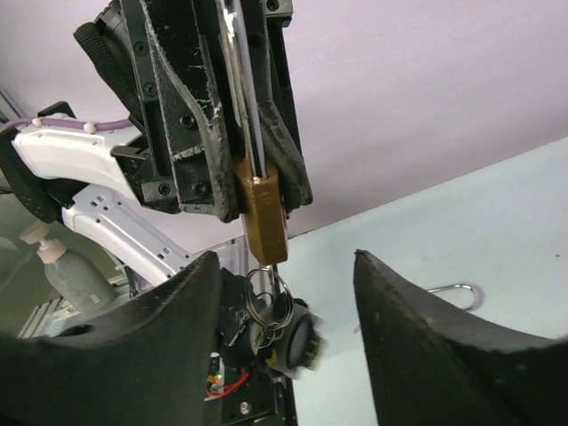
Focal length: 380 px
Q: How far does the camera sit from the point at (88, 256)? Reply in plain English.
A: Roughly 79.5cm.
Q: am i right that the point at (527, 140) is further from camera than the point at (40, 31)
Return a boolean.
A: true
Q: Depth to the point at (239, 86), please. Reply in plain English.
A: The depth is 12.7cm.
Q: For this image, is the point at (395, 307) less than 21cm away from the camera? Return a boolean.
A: true
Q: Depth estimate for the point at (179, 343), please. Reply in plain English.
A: Roughly 9.2cm from the viewpoint.
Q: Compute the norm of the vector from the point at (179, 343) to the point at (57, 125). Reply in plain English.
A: My estimate is 38.9cm.
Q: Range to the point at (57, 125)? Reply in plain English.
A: I'd estimate 39.5cm.
